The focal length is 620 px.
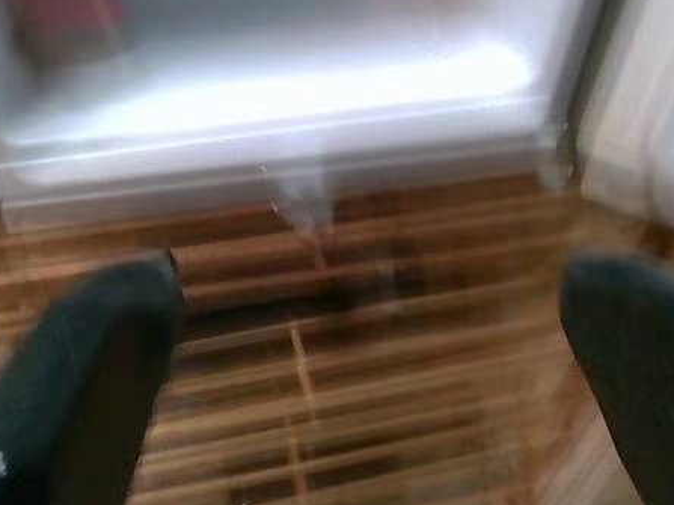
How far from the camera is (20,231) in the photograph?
397 mm

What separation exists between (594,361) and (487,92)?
1.175 ft

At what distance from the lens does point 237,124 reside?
40.5 cm

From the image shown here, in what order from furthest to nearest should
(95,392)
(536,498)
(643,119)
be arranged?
(536,498) → (643,119) → (95,392)

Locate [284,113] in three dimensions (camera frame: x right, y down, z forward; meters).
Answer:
(-0.037, -0.095, 0.414)

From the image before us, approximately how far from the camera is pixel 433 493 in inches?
33.28

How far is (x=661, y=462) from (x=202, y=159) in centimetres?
35.9

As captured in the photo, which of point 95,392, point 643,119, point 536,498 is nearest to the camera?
point 95,392

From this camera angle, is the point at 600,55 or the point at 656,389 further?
the point at 600,55

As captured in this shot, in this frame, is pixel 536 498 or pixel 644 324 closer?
pixel 644 324

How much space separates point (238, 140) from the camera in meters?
0.40

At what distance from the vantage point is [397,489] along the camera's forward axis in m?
0.82

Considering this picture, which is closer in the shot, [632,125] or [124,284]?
[124,284]

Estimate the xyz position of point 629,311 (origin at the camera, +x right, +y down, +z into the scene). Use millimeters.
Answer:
(39, 8, 82)

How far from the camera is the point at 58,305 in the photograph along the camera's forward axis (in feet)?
0.25

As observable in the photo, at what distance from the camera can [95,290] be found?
0.257ft

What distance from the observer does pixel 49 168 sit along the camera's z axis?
0.38m

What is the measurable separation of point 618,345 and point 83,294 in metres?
0.07

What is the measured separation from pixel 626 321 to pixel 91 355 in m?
0.07

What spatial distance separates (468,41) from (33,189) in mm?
338

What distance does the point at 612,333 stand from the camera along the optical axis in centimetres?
8.7

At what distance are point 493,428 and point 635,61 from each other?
1.795 feet

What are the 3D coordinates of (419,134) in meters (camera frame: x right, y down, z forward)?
(0.057, -0.081, 0.421)
